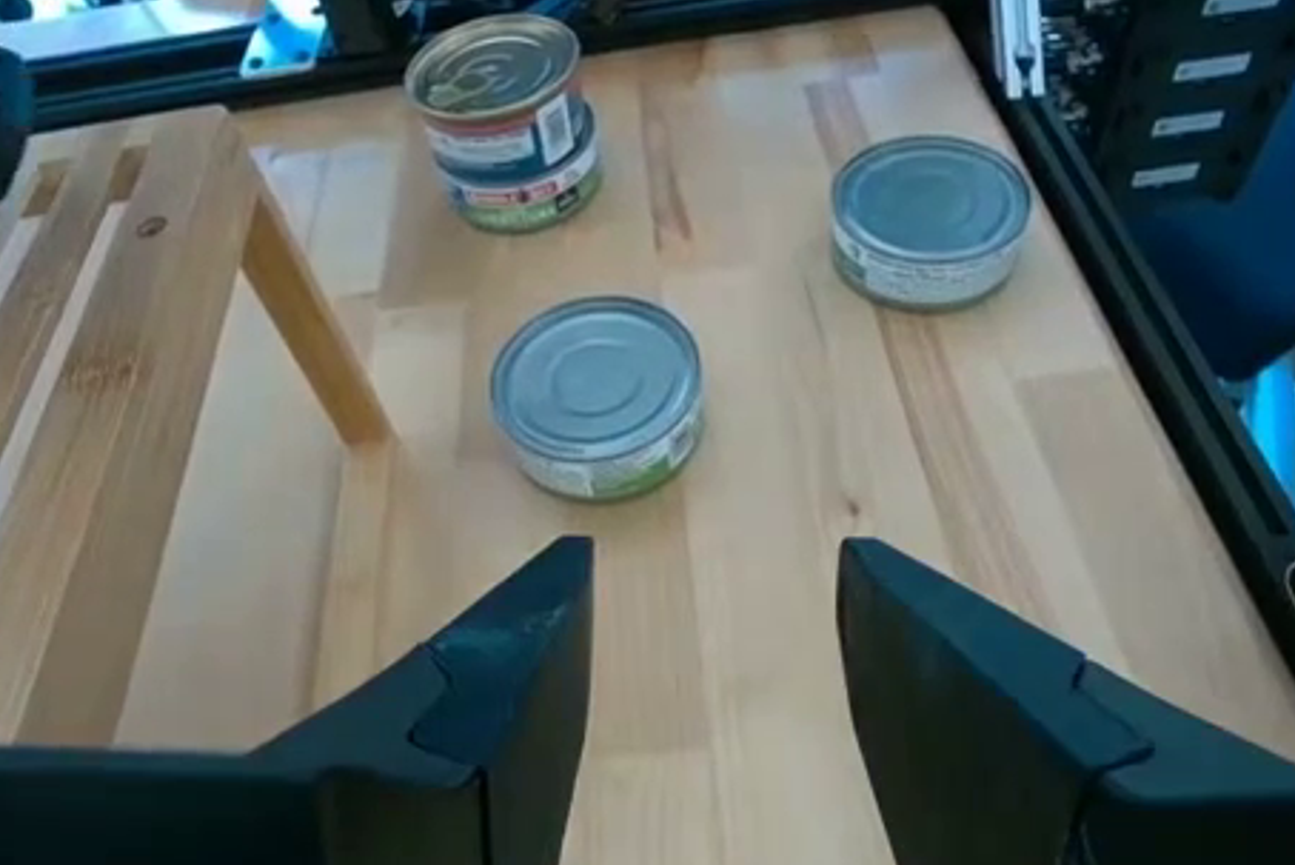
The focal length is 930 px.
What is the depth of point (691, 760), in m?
0.304
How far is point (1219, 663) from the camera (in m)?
0.302
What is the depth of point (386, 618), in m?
0.351
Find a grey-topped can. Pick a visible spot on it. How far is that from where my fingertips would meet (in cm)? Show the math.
Where the fingertips would meet: at (700, 581), depth ~ 11.0 cm
Grey-topped can: at (594, 398), depth ~ 36.5 cm
Forward = object depth - fingertip depth = 36.5 - 11.0 = 25.5 cm
Right of the fingertips ~ -1.8 cm
Down from the fingertips ~ -2.7 cm
Total distance = sqrt(forward**2 + right**2 + down**2) = sqrt(25.5**2 + (-1.8)**2 + (-2.7)**2) = 25.7 cm
